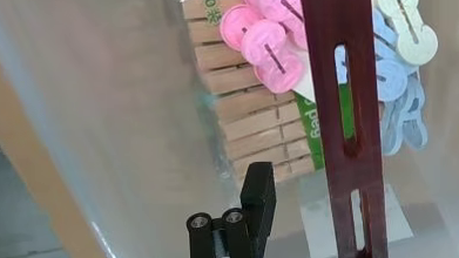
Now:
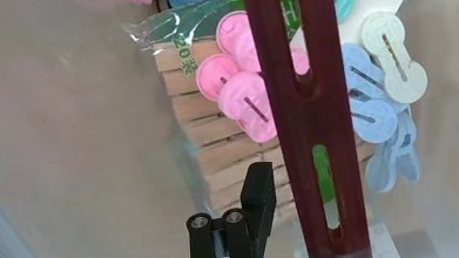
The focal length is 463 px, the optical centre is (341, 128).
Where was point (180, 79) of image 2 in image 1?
[204, 27]
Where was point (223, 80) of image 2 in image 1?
[245, 30]
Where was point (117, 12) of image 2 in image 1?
out of view
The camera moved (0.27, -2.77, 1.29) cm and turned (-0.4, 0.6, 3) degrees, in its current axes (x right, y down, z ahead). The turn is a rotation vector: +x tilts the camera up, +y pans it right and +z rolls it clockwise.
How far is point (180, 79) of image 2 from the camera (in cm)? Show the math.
In image 1: (204, 27)
Lens distortion: small
With the camera's turn undone = (204, 27) rotated by (0.4, -0.6, -3) degrees = (193, 31)
Shift in y = 31 - 79 = -48 px
Pixels from centre = 31 - 128 = -97 px
Depth = (focal length * move down - pixels from centre * move ahead) / shift = (463 * (-2.77) - (-97) * 1.29) / (-48) = (-1282.51 - (-125.13)) / (-48) = -1157.38 / (-48) = 24.1 cm
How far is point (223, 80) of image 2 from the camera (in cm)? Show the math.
In image 1: (245, 30)
Lens distortion: small
With the camera's turn undone = (245, 30) rotated by (0.4, -0.6, -3) degrees = (235, 32)
Shift in y = 32 - 80 = -48 px
Pixels from centre = 32 - 128 = -96 px
Depth = (focal length * move down - pixels from centre * move ahead) / shift = (463 * (-2.77) - (-96) * 1.29) / (-48) = (-1282.51 - (-123.84)) / (-48) = -1158.67 / (-48) = 24.1 cm
